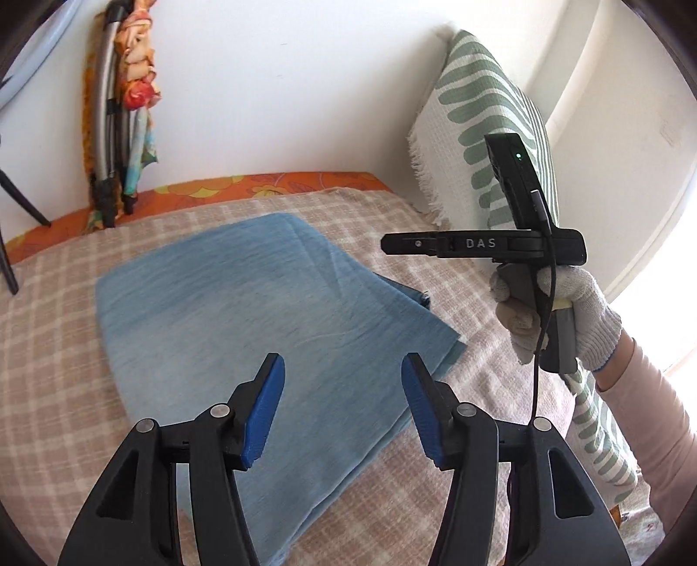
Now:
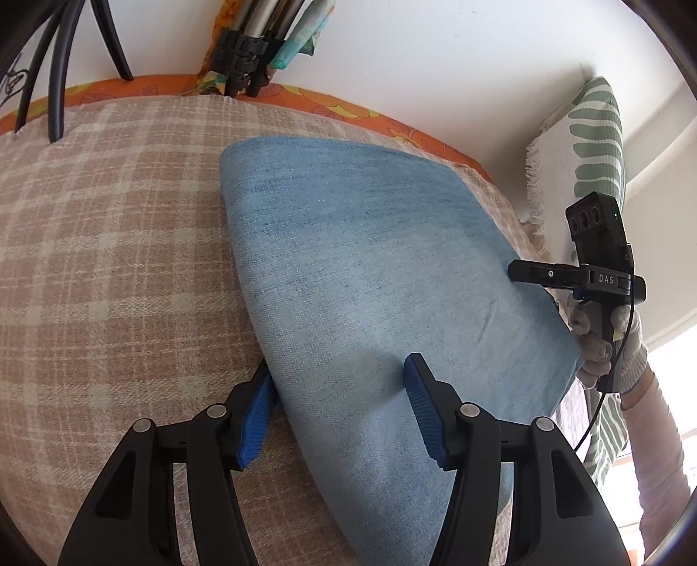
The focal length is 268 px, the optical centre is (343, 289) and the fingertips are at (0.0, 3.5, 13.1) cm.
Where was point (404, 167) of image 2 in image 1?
[209, 246]
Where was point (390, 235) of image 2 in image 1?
[188, 311]
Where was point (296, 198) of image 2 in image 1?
[127, 310]
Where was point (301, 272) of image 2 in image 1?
[132, 355]
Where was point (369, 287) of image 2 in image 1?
[172, 352]
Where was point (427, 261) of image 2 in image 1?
[217, 321]
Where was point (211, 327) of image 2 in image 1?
[111, 394]
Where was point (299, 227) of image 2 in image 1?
[131, 328]
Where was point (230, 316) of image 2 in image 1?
[113, 387]
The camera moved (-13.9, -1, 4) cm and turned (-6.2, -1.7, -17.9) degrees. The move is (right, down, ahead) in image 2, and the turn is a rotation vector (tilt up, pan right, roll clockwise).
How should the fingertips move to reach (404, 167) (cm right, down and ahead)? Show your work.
Same point in image 1: (209, 246)
Lens distortion: too large to triangulate
Estimated depth ~ 17.9 cm
Right of the camera ~ 4.4 cm
Down from the camera ~ -9.0 cm
From the fingertips = (right, down, depth) - fingertips = (4.4, -9.0, 17.9) - (0.0, 3.5, 13.1) = (4.4, -12.5, 4.8) cm
Is that point where the fingertips would close? no
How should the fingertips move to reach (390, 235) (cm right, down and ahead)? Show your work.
Same point in image 1: (188, 311)
Lens distortion: too large to triangulate
Estimated depth ~ 14.5 cm
Right of the camera = (x - centre x) * depth / focal length = (390 - 343) * 14.5 / 268 = 2.5 cm
Down from the camera = (y - centre y) * depth / focal length = (235 - 289) * 14.5 / 268 = -2.9 cm
From the fingertips = (right, down, depth) - fingertips = (2.5, -2.9, 14.5) - (0.0, 3.5, 13.1) = (2.5, -6.4, 1.4) cm
Is that point where the fingertips would close? no
